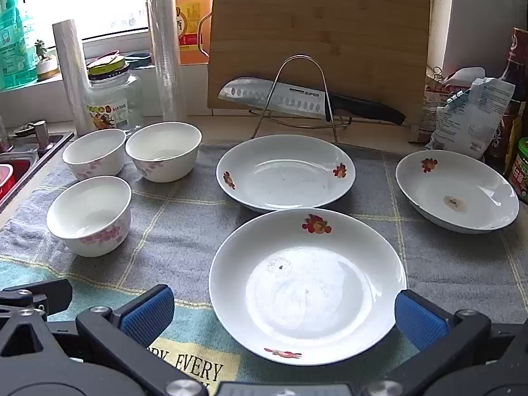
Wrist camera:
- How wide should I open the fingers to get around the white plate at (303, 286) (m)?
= 0.179
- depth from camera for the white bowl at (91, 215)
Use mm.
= 382
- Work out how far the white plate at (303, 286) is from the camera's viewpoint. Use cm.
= 33.1
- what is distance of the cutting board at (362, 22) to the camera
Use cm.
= 47.3
